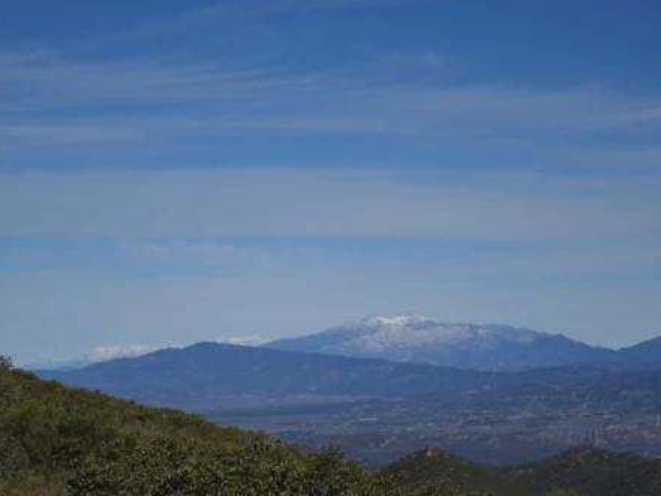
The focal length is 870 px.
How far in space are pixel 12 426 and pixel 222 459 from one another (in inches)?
202

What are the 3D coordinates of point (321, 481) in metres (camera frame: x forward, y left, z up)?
(13.01, 0.14, -3.60)

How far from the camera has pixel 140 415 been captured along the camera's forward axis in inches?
942

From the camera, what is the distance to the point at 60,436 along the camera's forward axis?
16.8m

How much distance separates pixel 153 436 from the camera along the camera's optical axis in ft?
61.7

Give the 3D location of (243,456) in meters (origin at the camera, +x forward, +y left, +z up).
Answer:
(14.83, 1.52, -3.65)

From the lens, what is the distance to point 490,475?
180 feet

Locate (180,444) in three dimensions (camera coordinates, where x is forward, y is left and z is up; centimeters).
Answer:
(1605, 283, -373)

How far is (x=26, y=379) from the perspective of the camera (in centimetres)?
2668

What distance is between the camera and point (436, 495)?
593 inches

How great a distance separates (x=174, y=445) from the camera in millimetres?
15952

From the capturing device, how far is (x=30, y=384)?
25.5 meters

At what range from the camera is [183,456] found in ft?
48.4
